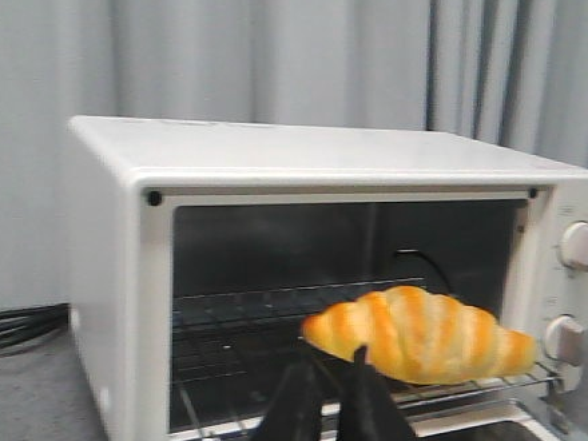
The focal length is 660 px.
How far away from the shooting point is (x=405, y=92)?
0.811 meters

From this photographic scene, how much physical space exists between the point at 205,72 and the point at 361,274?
25.4 cm

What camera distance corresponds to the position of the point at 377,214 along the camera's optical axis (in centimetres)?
62.1

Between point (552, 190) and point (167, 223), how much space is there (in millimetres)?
268

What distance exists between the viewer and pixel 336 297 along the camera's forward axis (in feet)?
1.920

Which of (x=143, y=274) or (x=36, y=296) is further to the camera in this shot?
(x=36, y=296)

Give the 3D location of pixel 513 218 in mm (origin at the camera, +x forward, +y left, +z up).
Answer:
(469, -159, 1)

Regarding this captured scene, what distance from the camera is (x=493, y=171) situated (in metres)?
0.428

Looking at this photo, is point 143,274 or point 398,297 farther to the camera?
point 398,297

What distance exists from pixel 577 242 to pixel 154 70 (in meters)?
0.432

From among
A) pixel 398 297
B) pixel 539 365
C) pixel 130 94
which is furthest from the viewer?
pixel 130 94

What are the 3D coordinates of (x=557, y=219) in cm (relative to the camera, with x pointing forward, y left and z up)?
(45.6, -18.6, 0.0)

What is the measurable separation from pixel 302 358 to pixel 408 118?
40.9cm

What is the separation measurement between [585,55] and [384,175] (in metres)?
0.658

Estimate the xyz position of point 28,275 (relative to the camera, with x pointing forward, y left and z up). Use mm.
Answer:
(671, 261, -55)

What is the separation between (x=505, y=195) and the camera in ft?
1.431

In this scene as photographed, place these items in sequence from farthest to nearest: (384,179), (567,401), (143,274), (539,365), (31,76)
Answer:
1. (31,76)
2. (567,401)
3. (539,365)
4. (384,179)
5. (143,274)

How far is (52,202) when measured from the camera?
659 mm

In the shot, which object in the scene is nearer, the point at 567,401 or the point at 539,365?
the point at 539,365

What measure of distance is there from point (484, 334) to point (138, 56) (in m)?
0.441

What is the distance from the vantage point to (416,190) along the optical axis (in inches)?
15.87

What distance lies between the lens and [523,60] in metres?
0.877

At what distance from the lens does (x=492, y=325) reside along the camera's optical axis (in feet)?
1.380
